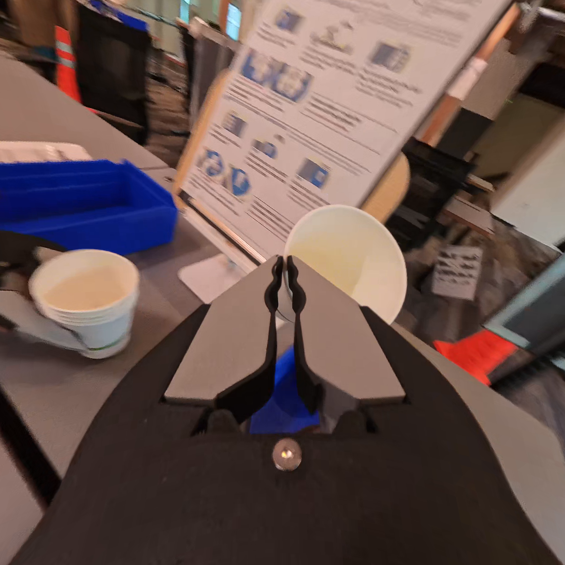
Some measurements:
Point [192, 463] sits 4.8 cm from the camera.
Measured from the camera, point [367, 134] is 29.0 cm away.
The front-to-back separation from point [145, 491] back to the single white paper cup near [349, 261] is 12.8 cm.
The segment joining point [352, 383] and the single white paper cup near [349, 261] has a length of 11.7 cm.
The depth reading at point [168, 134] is 314.0 cm.
